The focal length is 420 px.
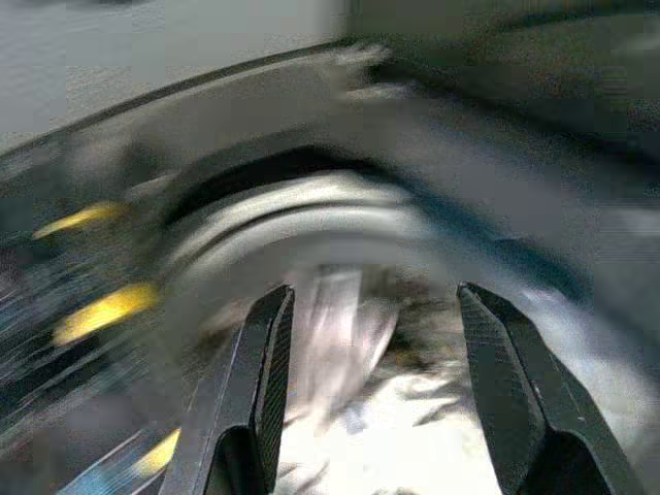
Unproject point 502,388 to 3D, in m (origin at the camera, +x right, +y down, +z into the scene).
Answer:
(0.034, 0.029, 0.082)

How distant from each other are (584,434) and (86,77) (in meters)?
0.518

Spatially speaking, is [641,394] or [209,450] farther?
[641,394]

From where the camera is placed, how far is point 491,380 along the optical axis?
3.44 inches

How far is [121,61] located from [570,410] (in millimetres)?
512

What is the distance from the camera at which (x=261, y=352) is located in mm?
79

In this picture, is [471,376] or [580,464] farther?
[471,376]

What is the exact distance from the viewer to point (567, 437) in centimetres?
6.5

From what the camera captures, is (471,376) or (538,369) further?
(471,376)

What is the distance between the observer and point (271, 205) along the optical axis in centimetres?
48.7

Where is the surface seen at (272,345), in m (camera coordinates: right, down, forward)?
(-0.011, 0.021, 0.083)

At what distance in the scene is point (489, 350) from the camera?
0.088m

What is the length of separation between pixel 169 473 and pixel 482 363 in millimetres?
66

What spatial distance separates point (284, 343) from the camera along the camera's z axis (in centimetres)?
9.3

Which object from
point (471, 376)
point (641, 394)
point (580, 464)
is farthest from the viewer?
point (641, 394)

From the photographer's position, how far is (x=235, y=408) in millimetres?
69

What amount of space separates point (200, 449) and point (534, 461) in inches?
2.18

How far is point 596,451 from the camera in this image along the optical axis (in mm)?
62

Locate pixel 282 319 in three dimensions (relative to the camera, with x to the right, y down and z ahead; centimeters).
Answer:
(-1.1, 1.7, 9.2)

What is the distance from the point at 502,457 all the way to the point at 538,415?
0.059 feet

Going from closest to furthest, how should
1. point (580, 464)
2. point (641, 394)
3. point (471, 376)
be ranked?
point (580, 464) < point (471, 376) < point (641, 394)

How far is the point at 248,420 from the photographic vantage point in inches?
2.65

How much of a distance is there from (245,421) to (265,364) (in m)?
0.012
